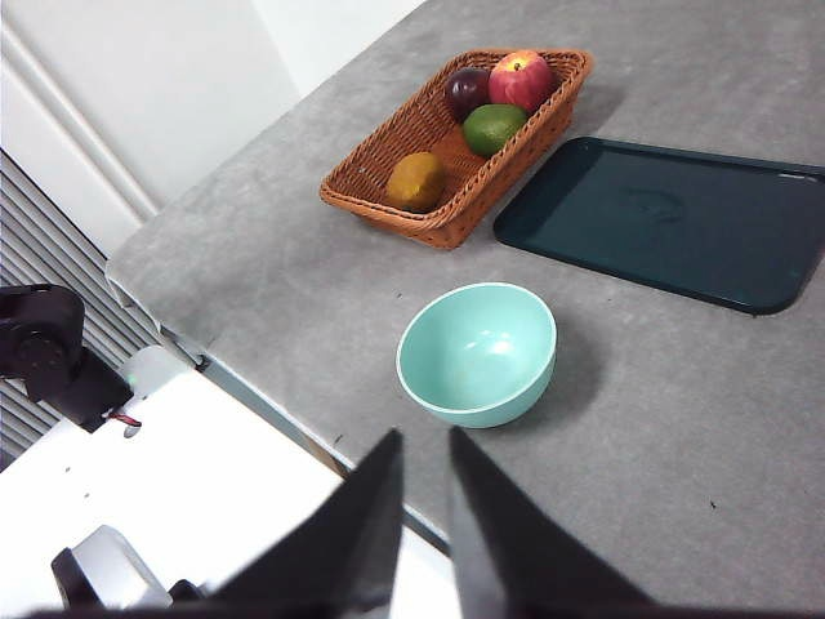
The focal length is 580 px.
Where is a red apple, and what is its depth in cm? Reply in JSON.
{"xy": [522, 80], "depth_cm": 61.1}
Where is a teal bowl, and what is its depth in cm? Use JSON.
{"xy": [477, 351], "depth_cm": 47.5}
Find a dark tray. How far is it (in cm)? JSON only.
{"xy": [726, 231], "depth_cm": 47.4}
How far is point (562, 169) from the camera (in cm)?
60.1
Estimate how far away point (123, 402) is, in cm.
58.6
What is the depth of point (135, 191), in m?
1.46
